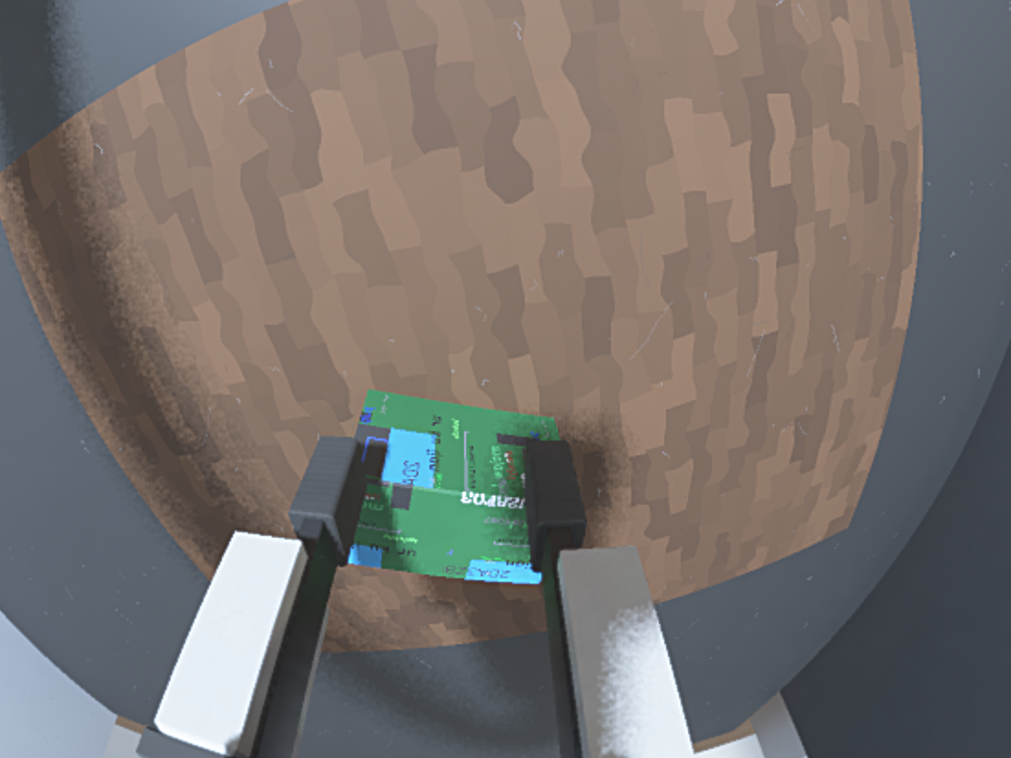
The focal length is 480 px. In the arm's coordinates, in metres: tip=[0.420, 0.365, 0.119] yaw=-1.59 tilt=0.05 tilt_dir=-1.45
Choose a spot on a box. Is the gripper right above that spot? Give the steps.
Box: pixel (444, 489)
Spot straight below the gripper: (446, 370)
Offset right in the picture: about -0.001 m
Offset up in the picture: about -0.014 m
Picture right, in the arm's axes = (cos(yaw), sin(yaw)) = (cos(-1.59), sin(-1.59)) = (-0.019, -1.000)
Picture up, in the arm's axes = (-sin(yaw), cos(yaw)) = (1.000, -0.019)
Move = offset right * picture right + offset up * picture up = -0.001 * (-0.019, -1.000) + (-0.014) * (1.000, -0.019) = (-0.014, 0.001) m
Target = tip + move = (0.420, 0.365) + (-0.014, 0.001) = (0.406, 0.366) m
Length of the move = sqrt((-0.014)^2 + 0.001^2) = 0.014 m
Lined up (within 0.02 m)? 0.014 < 0.02, so yes
